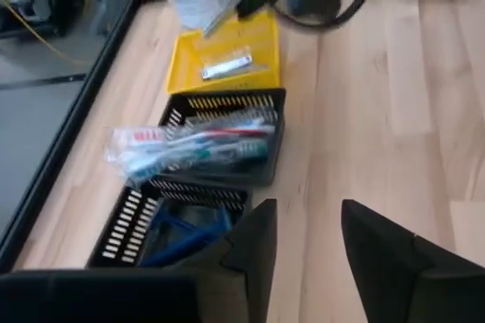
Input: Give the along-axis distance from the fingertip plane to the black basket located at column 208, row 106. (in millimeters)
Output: About 282 mm.
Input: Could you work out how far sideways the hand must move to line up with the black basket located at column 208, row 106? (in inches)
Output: Left by 4.3 in.
